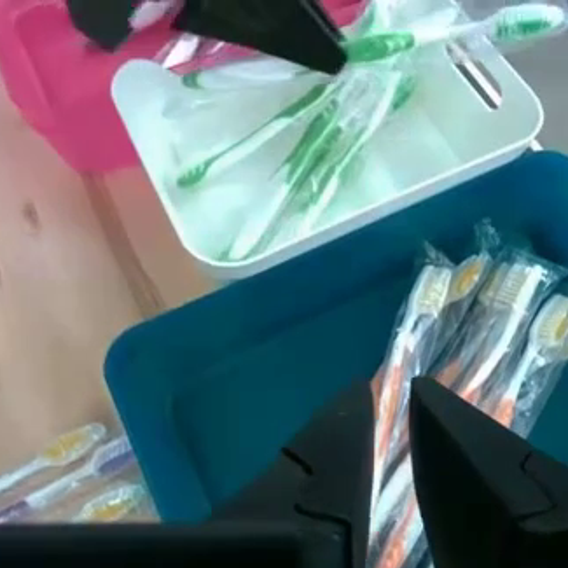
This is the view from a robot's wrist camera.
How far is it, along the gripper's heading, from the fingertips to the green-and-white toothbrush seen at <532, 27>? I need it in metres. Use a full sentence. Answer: The fingertips would come level with the green-and-white toothbrush seen at <532, 27> after a forward move of 0.238 m.
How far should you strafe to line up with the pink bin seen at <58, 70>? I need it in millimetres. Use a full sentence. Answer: To line the gripper up with the pink bin seen at <58, 70>, it needs to move 212 mm to the left.
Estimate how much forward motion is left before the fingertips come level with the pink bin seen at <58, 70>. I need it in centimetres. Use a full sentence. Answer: The pink bin seen at <58, 70> lies ahead of the gripper tips, along the gripper axis, by 33.0 cm.
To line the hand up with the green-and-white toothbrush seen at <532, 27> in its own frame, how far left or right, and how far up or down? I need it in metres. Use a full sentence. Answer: The alignment correction needed for the green-and-white toothbrush seen at <532, 27> in the gripper's own frame is 0.086 m to the right and 0.092 m up.
